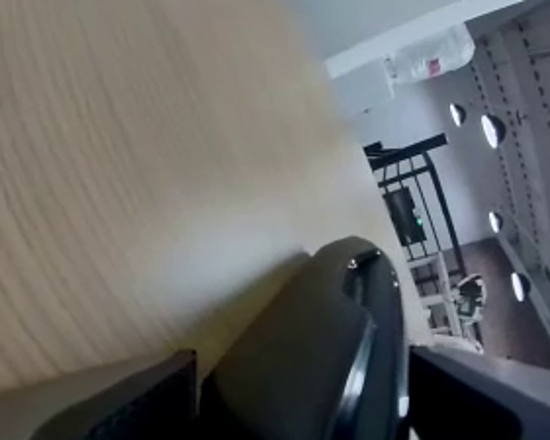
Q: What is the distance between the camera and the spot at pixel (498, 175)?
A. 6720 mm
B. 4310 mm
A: B
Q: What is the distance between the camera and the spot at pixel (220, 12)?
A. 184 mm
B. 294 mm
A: A
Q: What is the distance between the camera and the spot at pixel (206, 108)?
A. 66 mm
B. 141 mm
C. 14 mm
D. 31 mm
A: B
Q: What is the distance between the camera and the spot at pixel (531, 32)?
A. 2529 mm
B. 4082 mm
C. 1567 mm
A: A
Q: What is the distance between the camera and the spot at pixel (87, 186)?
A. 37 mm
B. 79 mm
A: B
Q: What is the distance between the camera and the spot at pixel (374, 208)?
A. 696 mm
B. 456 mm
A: B
